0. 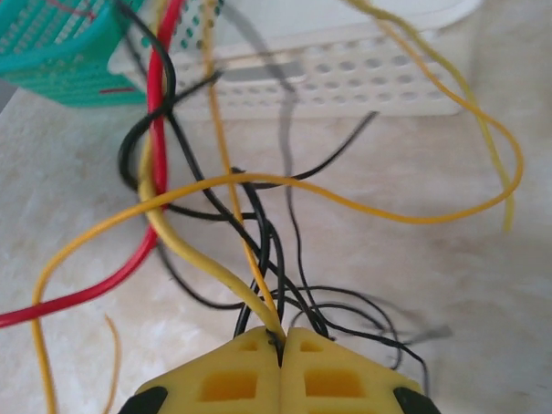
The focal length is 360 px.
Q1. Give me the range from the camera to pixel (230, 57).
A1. 21.0 centimetres

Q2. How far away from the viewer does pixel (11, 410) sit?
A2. 27.6 centimetres

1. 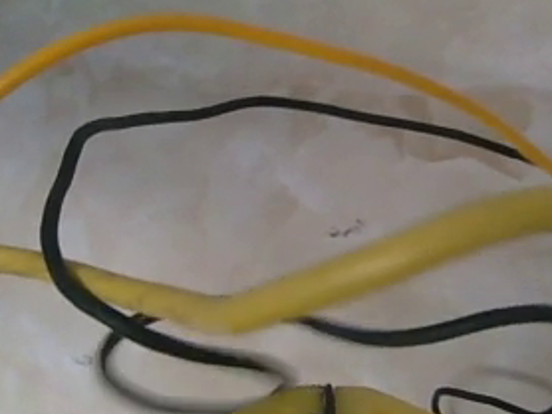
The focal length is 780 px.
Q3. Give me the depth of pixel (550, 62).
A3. 21.6 centimetres

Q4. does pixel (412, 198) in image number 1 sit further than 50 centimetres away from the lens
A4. no

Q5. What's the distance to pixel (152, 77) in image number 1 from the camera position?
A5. 26.8 centimetres

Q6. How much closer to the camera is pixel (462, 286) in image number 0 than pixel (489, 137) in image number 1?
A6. 3.7 centimetres

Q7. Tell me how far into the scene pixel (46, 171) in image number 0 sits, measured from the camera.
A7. 42.1 centimetres

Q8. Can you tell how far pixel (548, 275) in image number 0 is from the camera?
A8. 16.3 centimetres

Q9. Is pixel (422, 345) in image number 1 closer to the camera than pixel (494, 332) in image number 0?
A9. no

